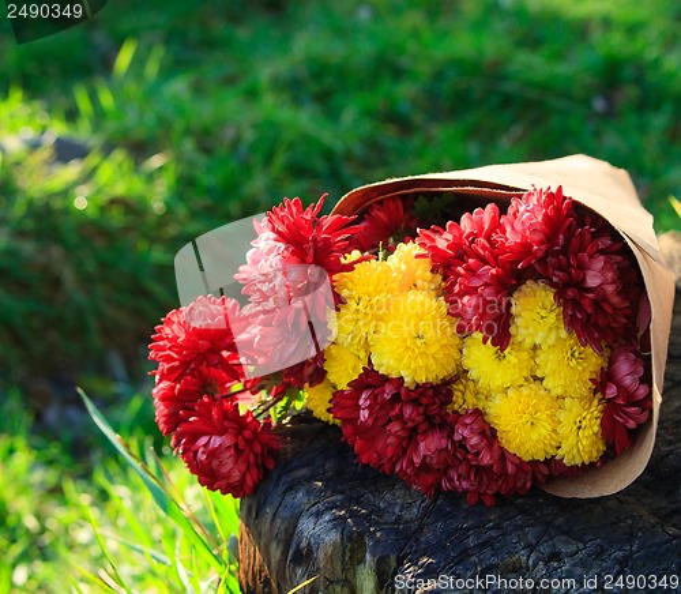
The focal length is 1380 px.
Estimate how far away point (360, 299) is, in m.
0.931
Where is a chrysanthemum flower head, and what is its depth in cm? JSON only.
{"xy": [594, 286], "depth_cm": 87.0}
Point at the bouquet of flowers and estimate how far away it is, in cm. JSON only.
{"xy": [428, 341], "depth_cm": 90.7}
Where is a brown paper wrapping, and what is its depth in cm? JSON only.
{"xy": [620, 215], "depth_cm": 94.0}
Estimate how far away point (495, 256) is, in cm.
89.2
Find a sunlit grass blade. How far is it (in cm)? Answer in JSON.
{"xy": [154, 487], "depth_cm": 111.3}
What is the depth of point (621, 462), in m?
0.908
